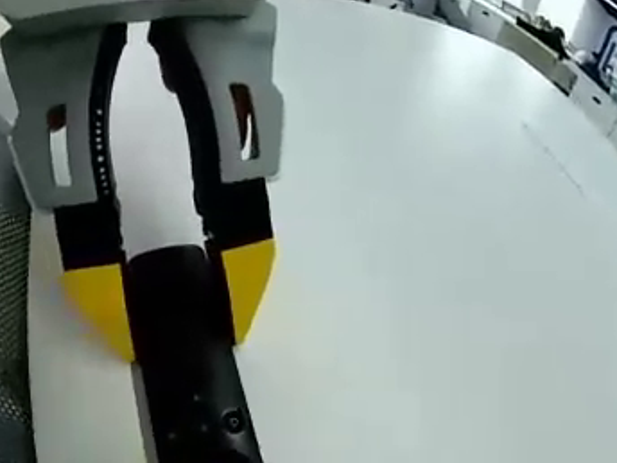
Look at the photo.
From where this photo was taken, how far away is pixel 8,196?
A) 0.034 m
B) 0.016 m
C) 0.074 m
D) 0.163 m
D) 0.163 m
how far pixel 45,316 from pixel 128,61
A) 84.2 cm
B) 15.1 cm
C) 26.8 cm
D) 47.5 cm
C) 26.8 cm
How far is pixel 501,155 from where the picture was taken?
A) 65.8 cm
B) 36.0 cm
B) 36.0 cm
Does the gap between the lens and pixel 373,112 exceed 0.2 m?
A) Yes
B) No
A) Yes
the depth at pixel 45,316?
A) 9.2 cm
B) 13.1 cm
B) 13.1 cm
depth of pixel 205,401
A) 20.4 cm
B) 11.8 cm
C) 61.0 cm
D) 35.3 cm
B) 11.8 cm
